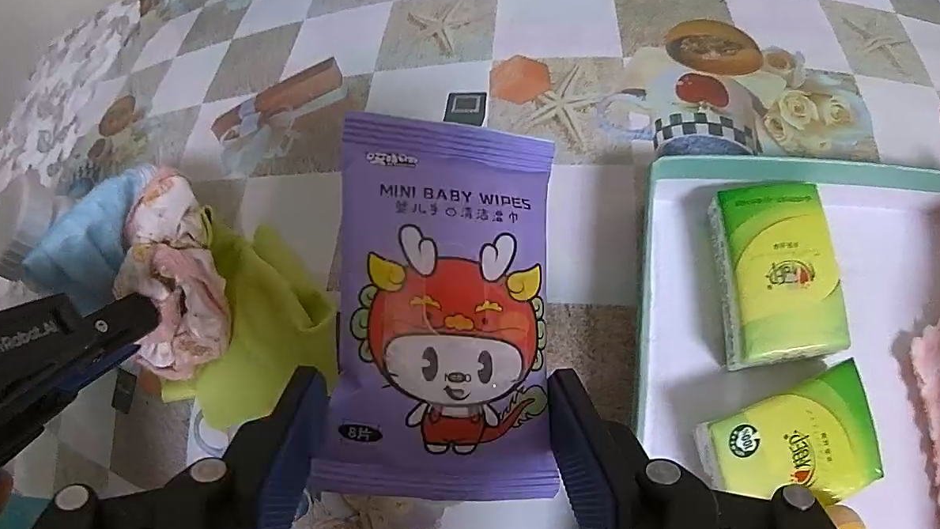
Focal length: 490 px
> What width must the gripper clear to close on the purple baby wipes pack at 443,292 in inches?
2.0
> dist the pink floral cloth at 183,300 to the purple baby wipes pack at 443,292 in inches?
4.8
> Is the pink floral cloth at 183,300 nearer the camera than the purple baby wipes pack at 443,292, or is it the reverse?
purple baby wipes pack
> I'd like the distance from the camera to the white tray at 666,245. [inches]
6.8
